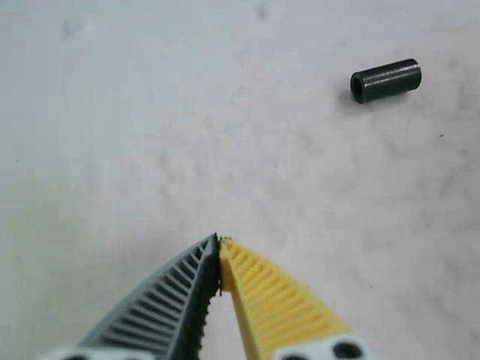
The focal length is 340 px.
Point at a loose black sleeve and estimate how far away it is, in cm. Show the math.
Position in the image: (386, 79)
Opposite edges: (382, 65), (390, 96)
Size in the image = √((390 - 382)² + (96 - 65)²) = 32 px
Real size ≈ 1.8 cm
Depth = focal length × real size / size in the image = 340 × 1.8 / 32 = 19.1 cm
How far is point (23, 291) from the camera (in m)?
0.172
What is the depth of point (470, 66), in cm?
20.5
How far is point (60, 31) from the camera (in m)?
0.252
